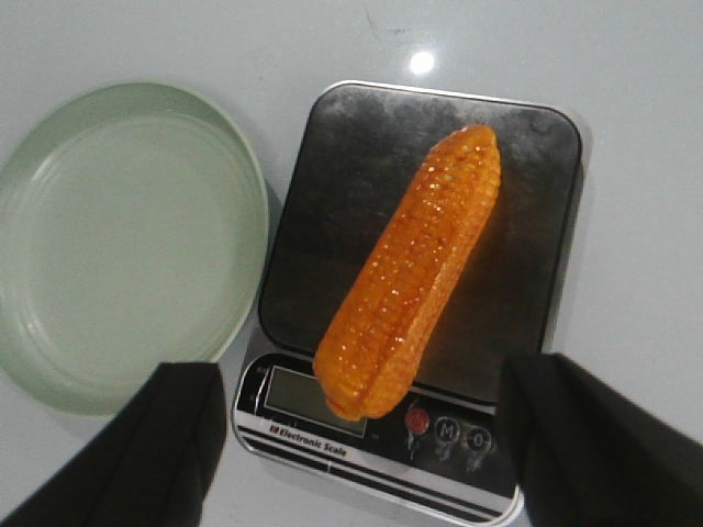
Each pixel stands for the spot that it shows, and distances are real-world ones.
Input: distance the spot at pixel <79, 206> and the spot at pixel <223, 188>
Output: 10 cm.
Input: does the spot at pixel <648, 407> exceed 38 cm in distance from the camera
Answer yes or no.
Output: No.
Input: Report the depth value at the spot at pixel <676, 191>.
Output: 27 cm.
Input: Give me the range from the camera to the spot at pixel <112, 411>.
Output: 30 cm.
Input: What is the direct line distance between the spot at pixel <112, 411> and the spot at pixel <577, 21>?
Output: 34 cm.
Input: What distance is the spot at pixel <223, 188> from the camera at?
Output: 33 cm.
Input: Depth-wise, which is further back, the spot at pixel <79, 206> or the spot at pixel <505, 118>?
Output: The spot at pixel <79, 206>.
